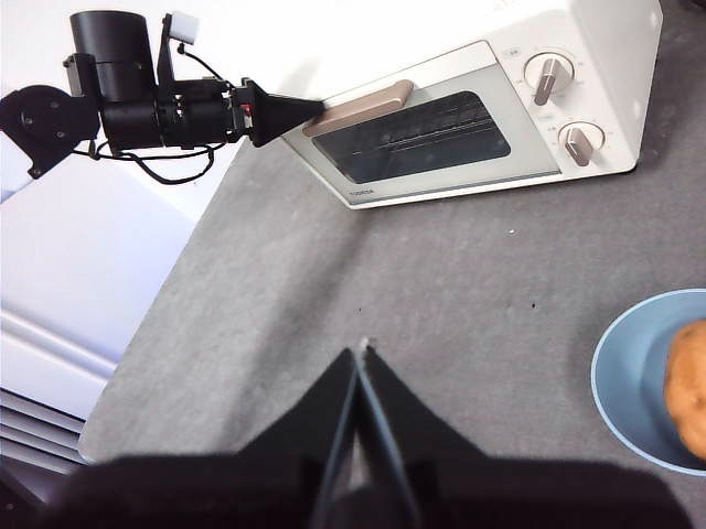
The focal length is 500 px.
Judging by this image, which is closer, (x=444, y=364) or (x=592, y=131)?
(x=592, y=131)

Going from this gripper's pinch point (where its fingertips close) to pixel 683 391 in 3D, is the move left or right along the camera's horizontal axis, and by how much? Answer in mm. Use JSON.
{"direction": "right", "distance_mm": 197}

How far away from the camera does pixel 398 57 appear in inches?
17.02

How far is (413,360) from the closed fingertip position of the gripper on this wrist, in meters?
0.387

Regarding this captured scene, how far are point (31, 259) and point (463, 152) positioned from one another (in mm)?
1299

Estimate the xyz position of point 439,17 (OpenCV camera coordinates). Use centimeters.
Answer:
(6.6, -20.9, 42.3)

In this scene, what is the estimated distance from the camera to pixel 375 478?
0.323 ft

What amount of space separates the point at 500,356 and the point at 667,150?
0.246 meters

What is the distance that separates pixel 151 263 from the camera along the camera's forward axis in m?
1.566

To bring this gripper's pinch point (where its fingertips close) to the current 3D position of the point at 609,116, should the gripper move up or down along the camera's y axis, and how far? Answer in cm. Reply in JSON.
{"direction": "up", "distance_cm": 14.4}

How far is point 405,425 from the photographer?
8.9 centimetres

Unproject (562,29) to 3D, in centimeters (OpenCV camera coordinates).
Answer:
(13.9, -16.3, 34.8)

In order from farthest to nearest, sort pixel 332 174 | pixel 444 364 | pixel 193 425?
pixel 193 425 → pixel 332 174 → pixel 444 364

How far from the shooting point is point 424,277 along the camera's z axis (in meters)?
0.563

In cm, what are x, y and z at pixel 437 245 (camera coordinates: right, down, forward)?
(8.8, -2.1, 57.8)

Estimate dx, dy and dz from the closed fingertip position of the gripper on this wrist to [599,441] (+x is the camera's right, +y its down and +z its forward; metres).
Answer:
(0.176, 0.106, 0.236)

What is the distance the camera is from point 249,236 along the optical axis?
880 millimetres

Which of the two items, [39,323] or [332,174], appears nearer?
[332,174]

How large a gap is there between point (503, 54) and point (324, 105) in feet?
0.622

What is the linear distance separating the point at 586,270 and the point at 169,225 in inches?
55.55

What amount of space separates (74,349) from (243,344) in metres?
0.987

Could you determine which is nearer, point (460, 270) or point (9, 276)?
point (460, 270)

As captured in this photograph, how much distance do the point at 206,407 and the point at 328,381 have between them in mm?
632

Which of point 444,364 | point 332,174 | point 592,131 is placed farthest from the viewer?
point 332,174

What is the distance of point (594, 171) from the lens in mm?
455

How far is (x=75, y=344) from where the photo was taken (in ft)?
4.716

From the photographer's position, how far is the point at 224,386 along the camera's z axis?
2.245 feet
